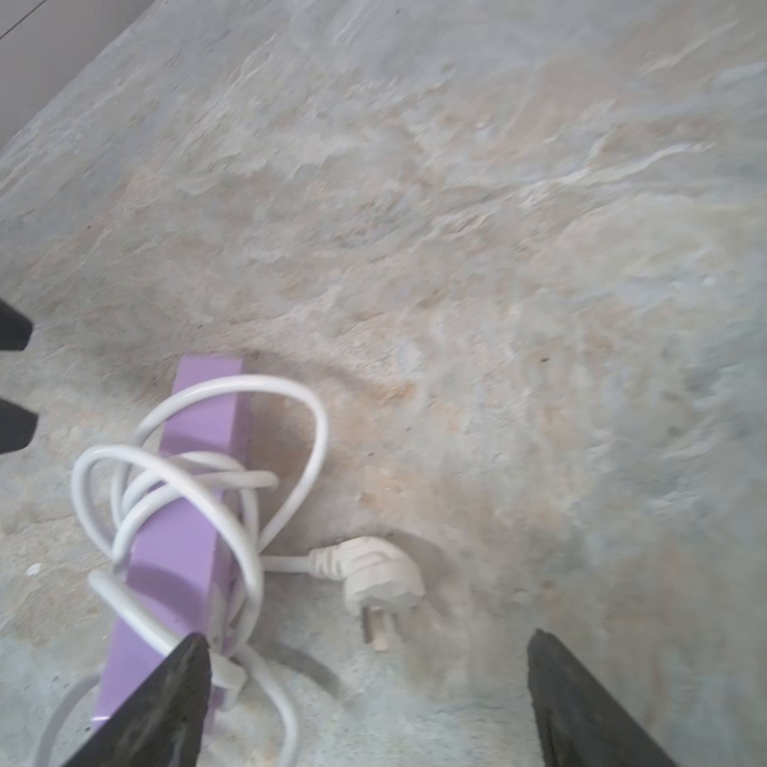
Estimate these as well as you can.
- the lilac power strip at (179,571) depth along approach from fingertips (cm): 6
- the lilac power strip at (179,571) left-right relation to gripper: left
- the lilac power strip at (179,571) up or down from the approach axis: down
